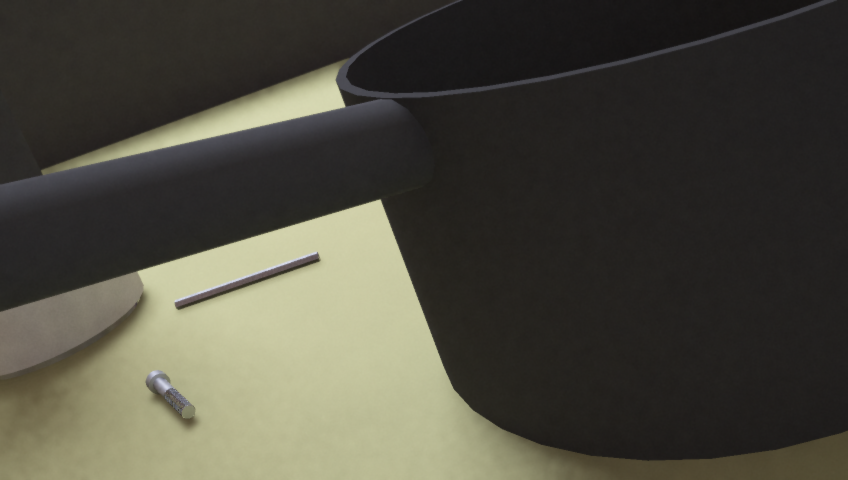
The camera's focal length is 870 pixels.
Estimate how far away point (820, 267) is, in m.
0.177
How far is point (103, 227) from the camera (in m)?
0.155
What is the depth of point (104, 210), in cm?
15.6
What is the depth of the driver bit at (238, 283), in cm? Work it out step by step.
Physical size: about 6.7 cm
Opposite edges: (175, 305), (318, 256)
Apparent size = sqrt((318 - 175)^2 + (305 - 256)^2) = 151 px
Depth = focal length * physical size / apparent size = 870 * 6.7 / 151 = 38.6 cm
